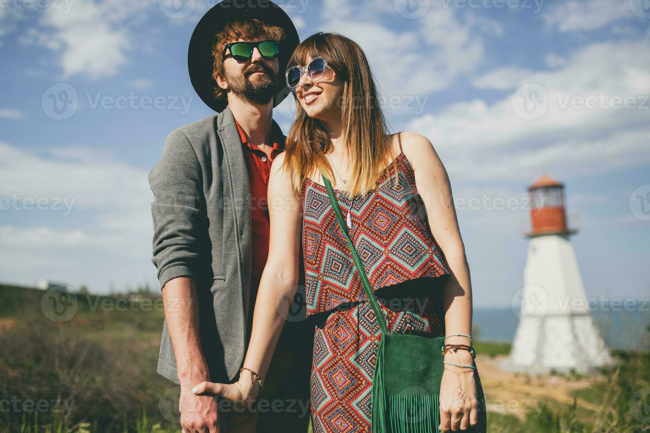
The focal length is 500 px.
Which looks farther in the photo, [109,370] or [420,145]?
[109,370]

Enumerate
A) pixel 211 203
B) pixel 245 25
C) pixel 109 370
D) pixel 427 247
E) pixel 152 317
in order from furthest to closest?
1. pixel 152 317
2. pixel 109 370
3. pixel 245 25
4. pixel 211 203
5. pixel 427 247

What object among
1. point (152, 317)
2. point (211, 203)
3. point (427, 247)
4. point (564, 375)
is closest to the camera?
point (427, 247)

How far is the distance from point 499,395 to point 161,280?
1575 cm

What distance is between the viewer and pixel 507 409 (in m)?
7.39

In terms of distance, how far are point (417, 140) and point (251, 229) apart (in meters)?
0.85

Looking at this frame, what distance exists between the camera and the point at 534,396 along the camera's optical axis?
1705 centimetres

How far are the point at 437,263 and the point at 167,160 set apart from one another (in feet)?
4.16

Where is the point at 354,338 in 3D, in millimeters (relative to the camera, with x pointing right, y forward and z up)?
(113, 1920, -469)

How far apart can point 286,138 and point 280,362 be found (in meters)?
1.17

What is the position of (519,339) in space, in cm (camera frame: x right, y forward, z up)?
(1025, 2625, -645)

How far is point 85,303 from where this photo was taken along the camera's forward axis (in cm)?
1295

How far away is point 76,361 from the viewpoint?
266 inches

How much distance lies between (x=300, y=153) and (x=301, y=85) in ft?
0.98

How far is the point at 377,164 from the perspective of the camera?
2076 millimetres

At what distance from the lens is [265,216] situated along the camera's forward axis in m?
2.41

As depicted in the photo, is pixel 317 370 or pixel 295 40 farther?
pixel 295 40

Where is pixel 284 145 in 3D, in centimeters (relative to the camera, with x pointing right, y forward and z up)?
(-22, 268, 38)

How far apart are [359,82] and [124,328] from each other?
11625mm

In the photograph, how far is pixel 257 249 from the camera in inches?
92.3

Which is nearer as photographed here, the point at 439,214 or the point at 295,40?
the point at 439,214

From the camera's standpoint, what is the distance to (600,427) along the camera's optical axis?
4027 millimetres

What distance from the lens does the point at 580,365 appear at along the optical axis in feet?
34.6
